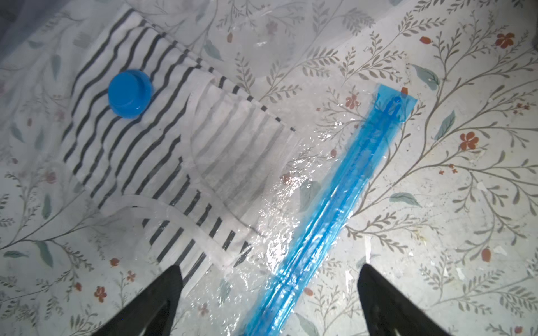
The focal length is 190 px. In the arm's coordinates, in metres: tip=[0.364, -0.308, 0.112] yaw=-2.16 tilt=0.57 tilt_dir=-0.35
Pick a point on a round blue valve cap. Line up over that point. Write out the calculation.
Round blue valve cap: at (129, 92)
Where the gripper would land: (283, 228)
Error right in the image ≈ -0.165 m
Error up in the image ≈ 0.135 m
Image right, in the arm's axes = (cos(yaw), sin(yaw)) = (cos(-2.16), sin(-2.16)) = (-0.556, -0.831)
Image up, in the arm's axes = (-sin(yaw), cos(yaw)) = (0.831, -0.556)
Move = error right × image right + error up × image up = -0.165 × (-0.556, -0.831) + 0.135 × (0.831, -0.556) = (0.204, 0.062) m
Goal = tip + move = (0.364, -0.308) + (0.204, 0.062) = (0.568, -0.246) m
Distance to move = √(0.204² + 0.062²) = 0.213 m
Lined up before the move (within 0.02 m)? 0.213 ≥ 0.02, so no
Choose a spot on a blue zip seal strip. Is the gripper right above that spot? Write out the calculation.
Blue zip seal strip: at (343, 185)
Where the gripper would land: (283, 228)
Error right in the image ≈ 0.058 m
Error up in the image ≈ 0.040 m
Image right, in the arm's axes = (cos(yaw), sin(yaw)) = (cos(-2.16), sin(-2.16)) = (-0.556, -0.831)
Image up, in the arm's axes = (-sin(yaw), cos(yaw)) = (0.831, -0.556)
Move = error right × image right + error up × image up = 0.058 × (-0.556, -0.831) + 0.040 × (0.831, -0.556) = (0.001, -0.070) m
Goal = tip + move = (0.364, -0.308) + (0.001, -0.070) = (0.365, -0.378) m
Distance to move = √(0.001² + (-0.070)²) = 0.070 m
Lined up (within 0.02 m)? 0.070 ≥ 0.02, so no
